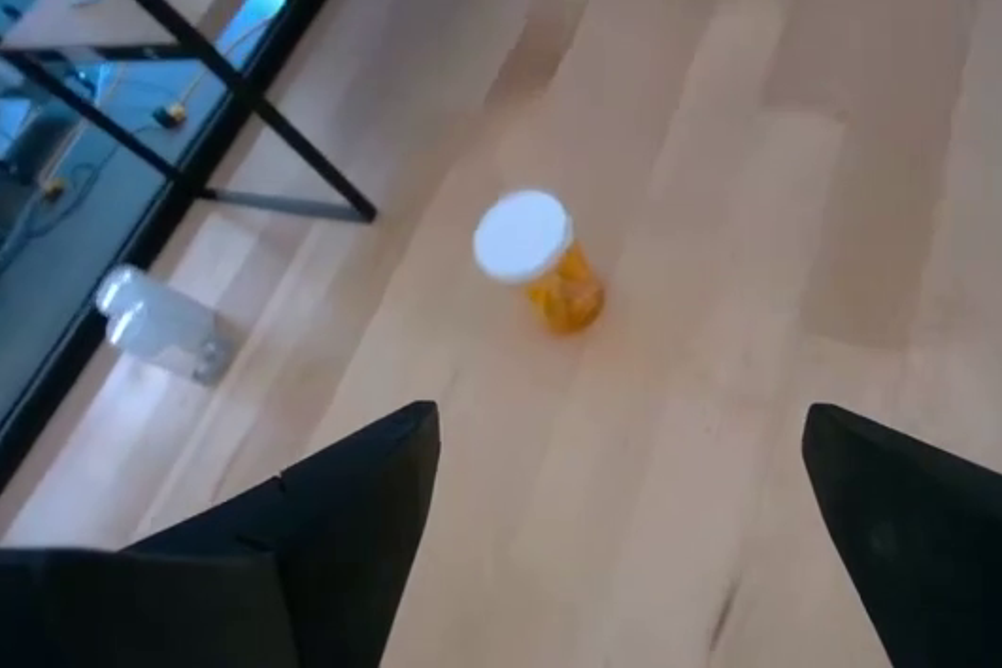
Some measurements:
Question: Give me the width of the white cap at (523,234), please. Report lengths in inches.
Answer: around 1.8 inches

